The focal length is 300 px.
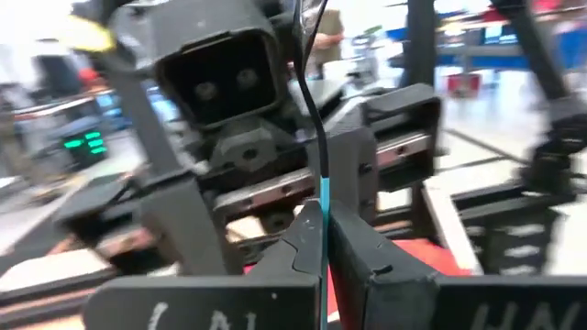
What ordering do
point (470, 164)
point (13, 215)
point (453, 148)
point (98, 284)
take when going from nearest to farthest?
point (98, 284), point (470, 164), point (453, 148), point (13, 215)

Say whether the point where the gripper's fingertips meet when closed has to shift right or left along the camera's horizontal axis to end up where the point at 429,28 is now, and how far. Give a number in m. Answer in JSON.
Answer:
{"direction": "right", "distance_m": 0.156}

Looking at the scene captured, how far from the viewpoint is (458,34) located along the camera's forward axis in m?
3.262

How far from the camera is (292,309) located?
0.118 ft

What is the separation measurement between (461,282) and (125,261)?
0.153 meters

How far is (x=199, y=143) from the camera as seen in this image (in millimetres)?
141

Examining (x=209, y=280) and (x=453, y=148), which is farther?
(x=453, y=148)

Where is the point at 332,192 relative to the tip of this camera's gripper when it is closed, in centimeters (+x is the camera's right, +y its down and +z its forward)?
(0.6, -0.8, 2.3)

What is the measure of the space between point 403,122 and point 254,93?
0.073 metres

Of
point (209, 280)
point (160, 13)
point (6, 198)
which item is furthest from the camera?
point (6, 198)

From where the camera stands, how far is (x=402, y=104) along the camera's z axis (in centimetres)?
13.2

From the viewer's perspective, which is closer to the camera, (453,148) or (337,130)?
(337,130)

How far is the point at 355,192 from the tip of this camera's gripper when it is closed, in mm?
32

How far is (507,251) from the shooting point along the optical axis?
1.623 ft

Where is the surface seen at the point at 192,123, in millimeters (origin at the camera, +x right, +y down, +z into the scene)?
(-47, -20, 135)

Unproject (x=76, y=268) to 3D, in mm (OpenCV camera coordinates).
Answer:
(-383, 175, 513)

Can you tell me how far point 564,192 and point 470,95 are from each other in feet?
11.574

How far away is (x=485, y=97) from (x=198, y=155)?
13.508 ft

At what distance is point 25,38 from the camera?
13.330 feet

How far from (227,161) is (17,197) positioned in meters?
4.631

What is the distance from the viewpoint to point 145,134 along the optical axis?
13.4 cm

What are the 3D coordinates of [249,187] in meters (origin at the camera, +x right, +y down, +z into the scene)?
(-0.023, 0.010, 0.146)

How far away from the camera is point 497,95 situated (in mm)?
3426

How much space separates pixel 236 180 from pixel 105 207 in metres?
0.058

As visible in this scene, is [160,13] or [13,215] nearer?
[160,13]

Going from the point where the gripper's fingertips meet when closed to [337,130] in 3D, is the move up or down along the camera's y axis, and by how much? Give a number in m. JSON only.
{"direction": "up", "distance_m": 0.035}

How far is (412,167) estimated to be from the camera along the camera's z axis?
0.162 m
